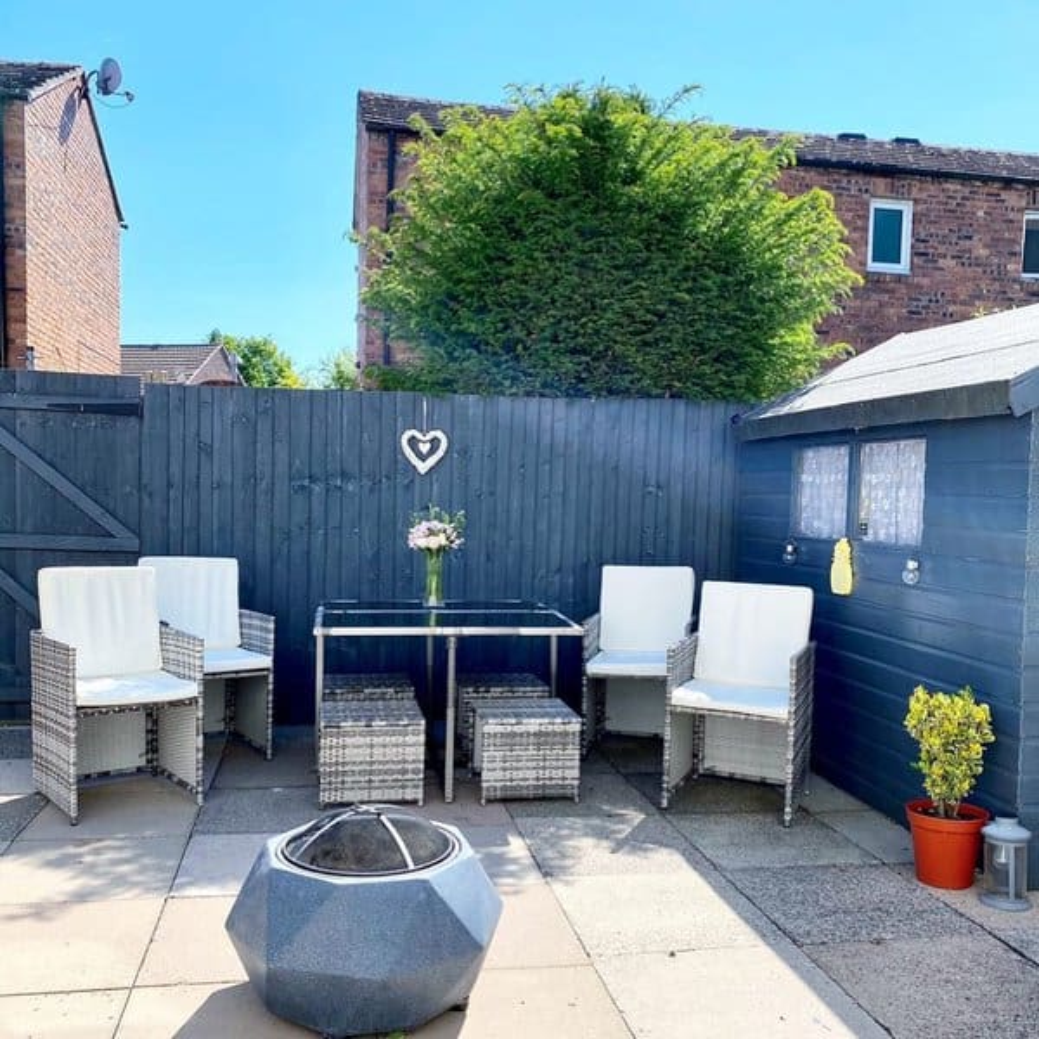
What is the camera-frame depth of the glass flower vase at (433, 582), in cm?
528.5
